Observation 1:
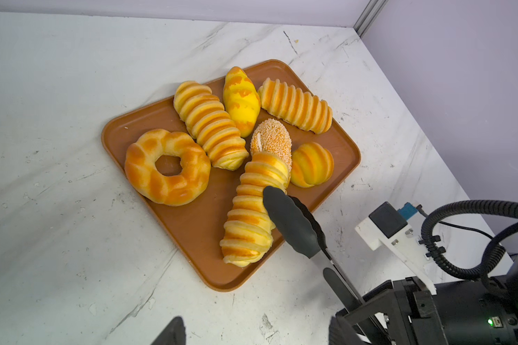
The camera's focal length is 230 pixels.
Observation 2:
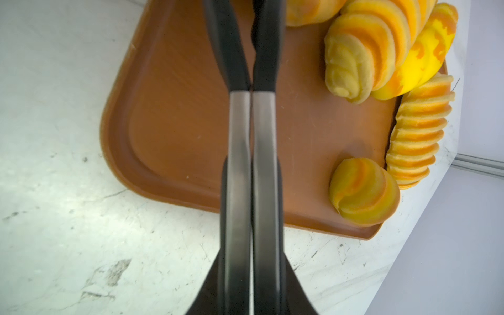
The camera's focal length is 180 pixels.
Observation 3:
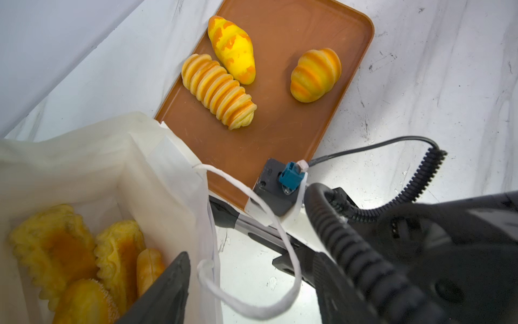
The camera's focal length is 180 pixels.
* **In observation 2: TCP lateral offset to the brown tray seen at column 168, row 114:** Left 4.4 centimeters.
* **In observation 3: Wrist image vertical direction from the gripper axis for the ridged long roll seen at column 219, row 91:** Up.
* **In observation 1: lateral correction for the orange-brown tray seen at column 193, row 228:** Left.
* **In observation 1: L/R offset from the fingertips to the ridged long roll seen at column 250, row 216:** Left 0.9 centimeters.
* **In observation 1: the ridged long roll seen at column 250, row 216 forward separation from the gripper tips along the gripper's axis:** 18.8 centimeters.
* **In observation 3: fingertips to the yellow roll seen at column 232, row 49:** Left 3.0 centimeters / up 10.5 centimeters / forward 28.2 centimeters.
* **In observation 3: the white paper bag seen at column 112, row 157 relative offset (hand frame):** Left 14.7 centimeters / up 0.4 centimeters / forward 11.3 centimeters.
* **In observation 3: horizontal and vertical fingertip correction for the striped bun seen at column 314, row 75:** Right 9.7 centimeters / up 7.1 centimeters.
